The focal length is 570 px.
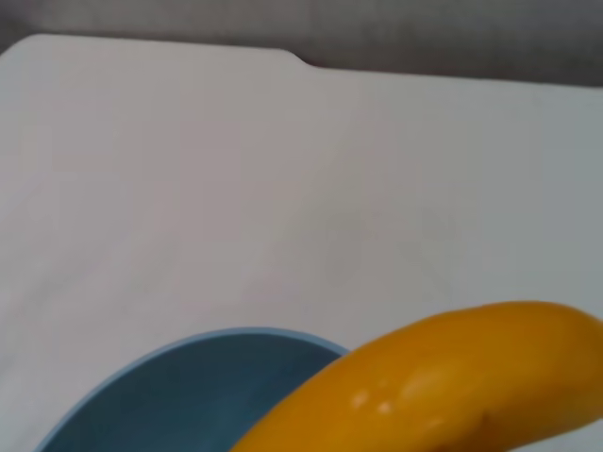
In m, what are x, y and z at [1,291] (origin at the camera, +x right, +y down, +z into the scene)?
(-0.226, 0.049, 0.437)

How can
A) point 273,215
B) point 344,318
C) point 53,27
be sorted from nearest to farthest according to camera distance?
1. point 344,318
2. point 273,215
3. point 53,27

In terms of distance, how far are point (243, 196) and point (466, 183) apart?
0.541 ft

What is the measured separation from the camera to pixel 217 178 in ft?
1.518

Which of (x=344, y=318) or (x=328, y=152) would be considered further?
(x=328, y=152)

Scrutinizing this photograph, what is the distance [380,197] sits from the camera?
40.4 centimetres

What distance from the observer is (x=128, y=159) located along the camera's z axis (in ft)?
1.674

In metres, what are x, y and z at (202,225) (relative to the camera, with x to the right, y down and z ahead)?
(-0.075, -0.001, 0.431)

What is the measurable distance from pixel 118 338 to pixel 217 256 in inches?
3.32

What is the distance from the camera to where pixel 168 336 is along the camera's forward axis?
369 millimetres

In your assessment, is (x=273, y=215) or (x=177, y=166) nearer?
(x=273, y=215)

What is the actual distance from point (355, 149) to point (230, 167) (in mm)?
103

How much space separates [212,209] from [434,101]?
0.645ft

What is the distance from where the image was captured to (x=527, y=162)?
392 millimetres

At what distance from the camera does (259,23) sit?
561 mm

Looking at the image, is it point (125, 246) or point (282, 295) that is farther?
point (125, 246)

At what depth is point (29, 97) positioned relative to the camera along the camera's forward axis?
24.93 inches

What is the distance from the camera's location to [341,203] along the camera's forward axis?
1.345 ft

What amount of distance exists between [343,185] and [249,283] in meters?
0.103

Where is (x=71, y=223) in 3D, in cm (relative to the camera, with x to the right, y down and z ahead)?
(-18.7, -0.2, 47.0)

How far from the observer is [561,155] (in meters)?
0.389

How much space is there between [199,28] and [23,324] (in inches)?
13.80

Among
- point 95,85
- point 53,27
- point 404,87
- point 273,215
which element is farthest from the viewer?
point 53,27
